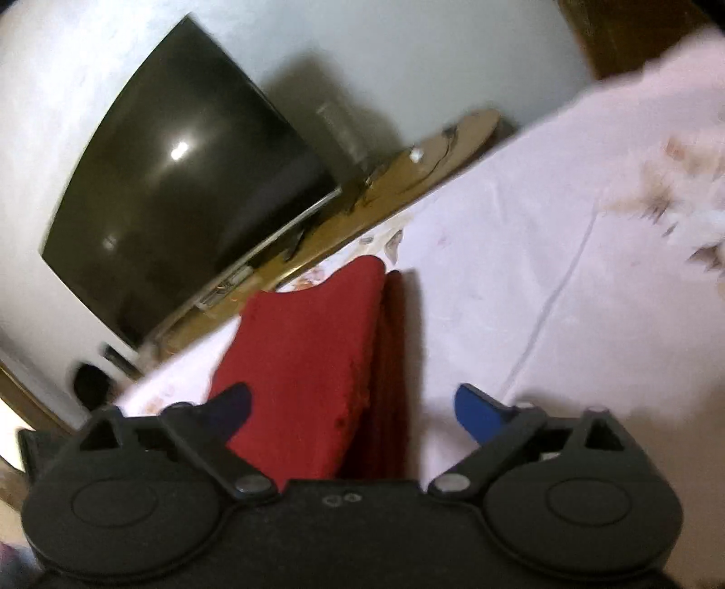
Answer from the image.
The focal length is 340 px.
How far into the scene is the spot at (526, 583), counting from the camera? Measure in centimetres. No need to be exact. 3 centimetres
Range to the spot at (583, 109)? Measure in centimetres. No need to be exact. 31 centimetres
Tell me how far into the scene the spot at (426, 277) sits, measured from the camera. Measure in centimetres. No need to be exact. 29 centimetres
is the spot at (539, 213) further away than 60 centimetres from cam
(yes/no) no
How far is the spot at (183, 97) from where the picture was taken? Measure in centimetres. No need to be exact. 69 centimetres
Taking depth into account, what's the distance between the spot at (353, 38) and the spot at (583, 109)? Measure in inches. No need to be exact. 33 inches
